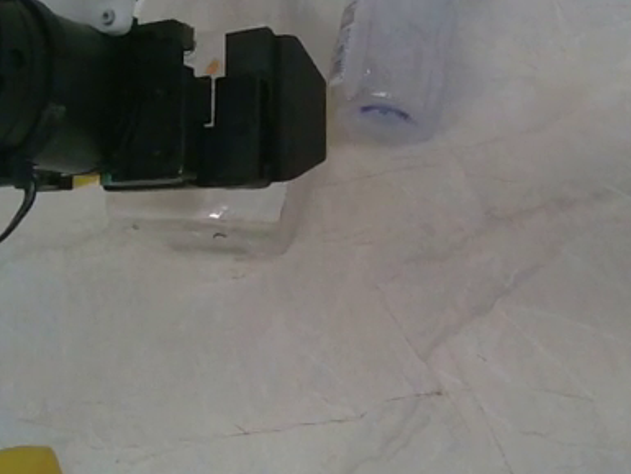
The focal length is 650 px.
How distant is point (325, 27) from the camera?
15.01 inches

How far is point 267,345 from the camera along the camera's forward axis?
31.7cm

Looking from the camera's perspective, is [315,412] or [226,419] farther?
[226,419]

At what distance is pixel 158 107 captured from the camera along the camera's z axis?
0.239 m

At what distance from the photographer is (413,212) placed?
306mm

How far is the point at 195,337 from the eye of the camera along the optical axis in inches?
13.39

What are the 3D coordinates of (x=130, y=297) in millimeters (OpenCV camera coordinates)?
(-103, 34, 373)

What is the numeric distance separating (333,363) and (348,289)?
0.116ft

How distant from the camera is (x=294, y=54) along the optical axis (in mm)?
262

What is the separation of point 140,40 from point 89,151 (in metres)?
0.046

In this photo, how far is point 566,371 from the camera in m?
0.246

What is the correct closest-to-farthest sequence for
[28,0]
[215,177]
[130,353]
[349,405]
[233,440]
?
[28,0], [215,177], [349,405], [233,440], [130,353]

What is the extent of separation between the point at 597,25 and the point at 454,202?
0.110 m

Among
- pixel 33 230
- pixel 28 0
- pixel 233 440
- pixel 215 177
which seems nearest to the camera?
pixel 28 0

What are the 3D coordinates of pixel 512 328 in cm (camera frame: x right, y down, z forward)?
(8.2, 3.8, 26.3)

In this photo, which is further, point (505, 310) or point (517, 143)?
point (517, 143)

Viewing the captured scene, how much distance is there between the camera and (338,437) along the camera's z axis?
282 millimetres

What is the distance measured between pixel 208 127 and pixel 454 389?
14.5 cm

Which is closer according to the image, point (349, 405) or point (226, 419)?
point (349, 405)

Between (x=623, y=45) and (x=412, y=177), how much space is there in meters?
0.116

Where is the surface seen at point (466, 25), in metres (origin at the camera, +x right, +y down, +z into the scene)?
(0.080, -0.112, 0.334)

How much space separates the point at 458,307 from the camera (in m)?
0.278

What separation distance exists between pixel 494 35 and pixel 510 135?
0.061 metres
